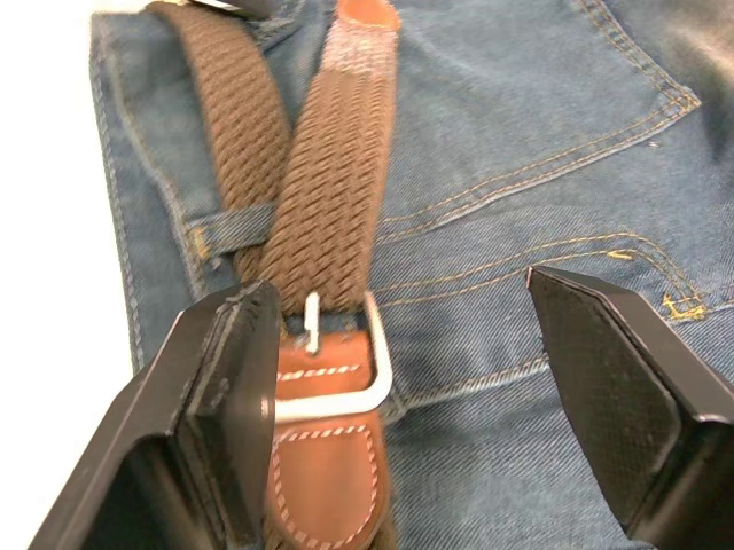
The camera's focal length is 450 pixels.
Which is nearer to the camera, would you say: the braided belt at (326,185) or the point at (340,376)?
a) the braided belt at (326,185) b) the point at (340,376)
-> b) the point at (340,376)
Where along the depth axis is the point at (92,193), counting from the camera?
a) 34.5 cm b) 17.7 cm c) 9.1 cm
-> b) 17.7 cm
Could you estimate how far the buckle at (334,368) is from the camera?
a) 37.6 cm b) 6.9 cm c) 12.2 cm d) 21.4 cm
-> c) 12.2 cm
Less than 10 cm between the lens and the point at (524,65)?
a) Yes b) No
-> b) No
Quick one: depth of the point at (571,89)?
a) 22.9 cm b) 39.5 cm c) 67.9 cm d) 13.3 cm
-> a) 22.9 cm
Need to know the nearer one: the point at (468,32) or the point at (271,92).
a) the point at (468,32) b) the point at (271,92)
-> b) the point at (271,92)
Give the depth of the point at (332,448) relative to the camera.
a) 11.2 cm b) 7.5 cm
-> a) 11.2 cm
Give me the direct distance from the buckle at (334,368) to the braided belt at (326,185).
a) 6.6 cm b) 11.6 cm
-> a) 6.6 cm
